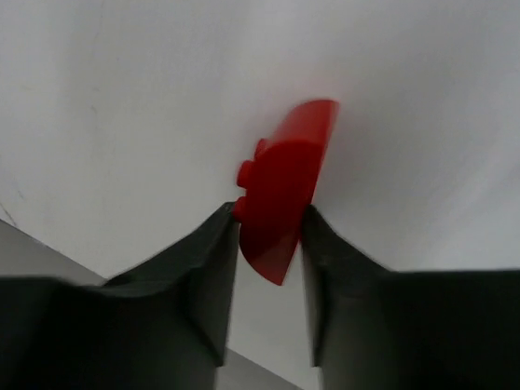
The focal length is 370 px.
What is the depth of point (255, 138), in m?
0.142
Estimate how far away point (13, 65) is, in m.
0.160
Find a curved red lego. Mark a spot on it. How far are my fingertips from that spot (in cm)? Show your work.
Where the fingertips would meet: at (267, 211), depth ≈ 14.9 cm
Curved red lego: at (286, 187), depth ≈ 11.3 cm
Ahead = object depth - fingertip depth = 11.3 - 14.9 = -3.6 cm
Right of the fingertips ≈ 0.7 cm
Down from the fingertips ≈ -1.1 cm
Distance = sqrt(ahead^2 + right^2 + down^2) = sqrt((-3.6)^2 + 0.7^2 + (-1.1)^2) = 3.8 cm
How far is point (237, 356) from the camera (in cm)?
23.7
